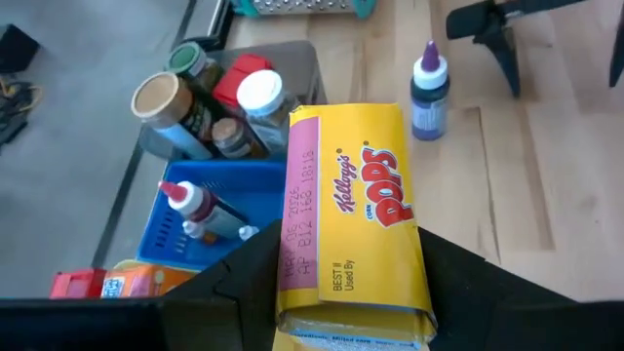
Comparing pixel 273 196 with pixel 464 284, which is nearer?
pixel 464 284

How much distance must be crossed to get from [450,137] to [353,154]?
10.99 inches

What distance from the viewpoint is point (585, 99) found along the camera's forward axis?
31.2cm

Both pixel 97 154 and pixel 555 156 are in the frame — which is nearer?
pixel 555 156

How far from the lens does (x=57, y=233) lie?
5.336 ft

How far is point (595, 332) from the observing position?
3.9 centimetres

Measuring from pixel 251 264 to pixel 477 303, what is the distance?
48 millimetres

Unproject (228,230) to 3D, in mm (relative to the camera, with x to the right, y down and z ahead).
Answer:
(-90, 55, 331)

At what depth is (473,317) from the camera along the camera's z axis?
0.064 metres

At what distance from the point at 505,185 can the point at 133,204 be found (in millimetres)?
1671

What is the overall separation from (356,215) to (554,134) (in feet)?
1.052

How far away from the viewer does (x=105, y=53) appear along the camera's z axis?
2.220 metres

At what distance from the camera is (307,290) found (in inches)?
3.06

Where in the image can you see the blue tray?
(172,219)

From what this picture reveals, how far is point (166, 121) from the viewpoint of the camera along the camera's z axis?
0.325 metres

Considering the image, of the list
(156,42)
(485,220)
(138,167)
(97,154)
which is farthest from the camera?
(156,42)

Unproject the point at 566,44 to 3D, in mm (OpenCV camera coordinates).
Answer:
(277, -147, 343)

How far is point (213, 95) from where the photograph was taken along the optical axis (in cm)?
34.7
